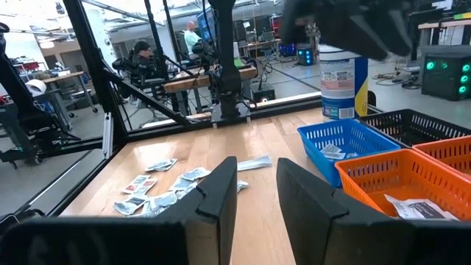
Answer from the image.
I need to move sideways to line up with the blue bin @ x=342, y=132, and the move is 8.4 inches right.
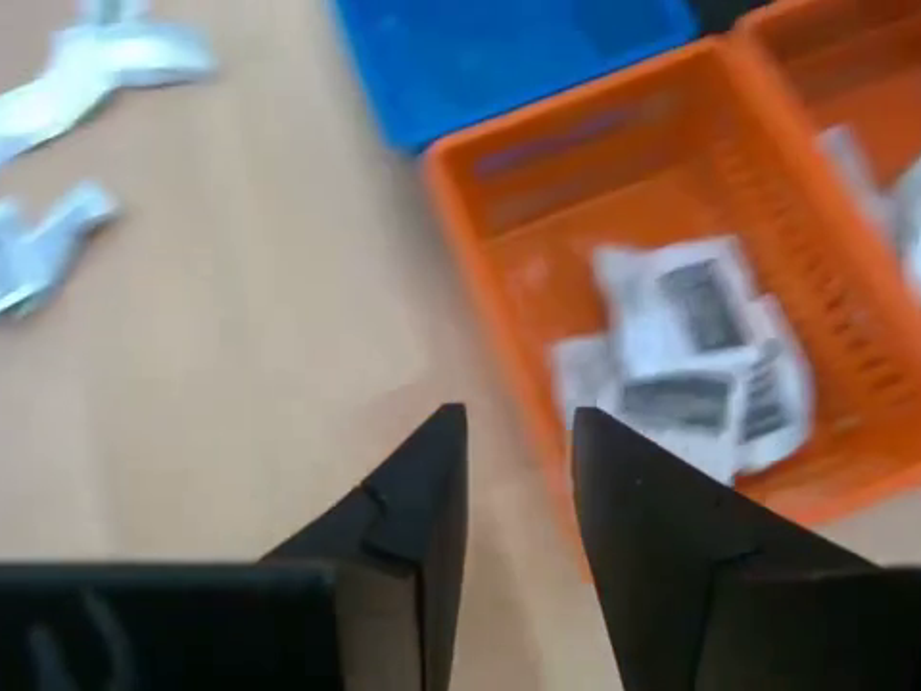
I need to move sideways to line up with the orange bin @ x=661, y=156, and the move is 2.9 inches right.
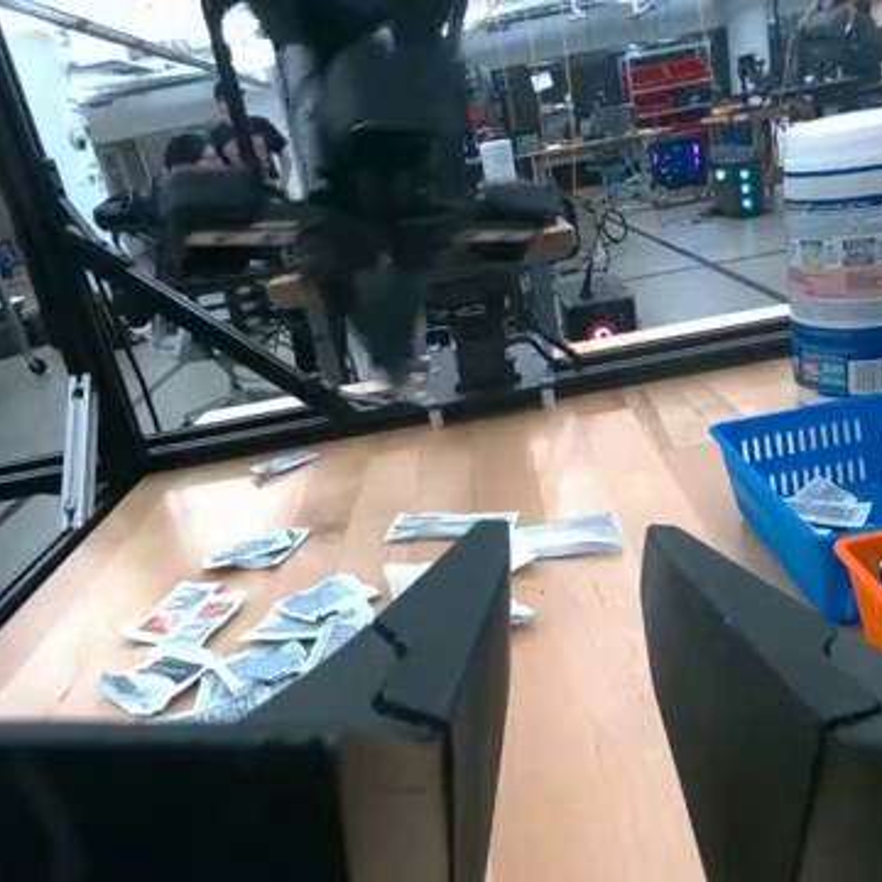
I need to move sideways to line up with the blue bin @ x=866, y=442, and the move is 8.4 inches right.
